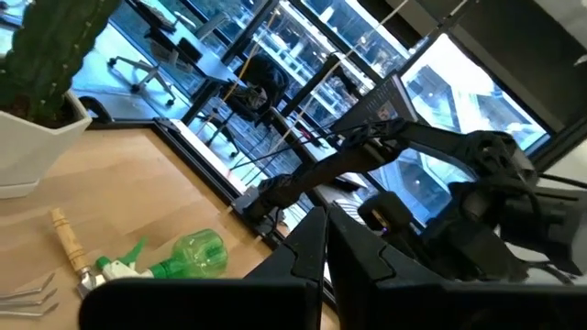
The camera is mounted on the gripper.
In the image, to move the cactus seen at x=64, y=23 to the small trowel seen at x=80, y=260, is the direction down or up? Return JSON. Answer: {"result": "down"}
gripper needs to line up with the small trowel seen at x=80, y=260. which way should it move sideways, left or right? Return JSON. Answer: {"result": "left"}
Without touching the camera, which way should the cactus seen at x=64, y=23 be moved sideways so that it's centred horizontally in the frame? Return JSON. Answer: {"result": "right"}
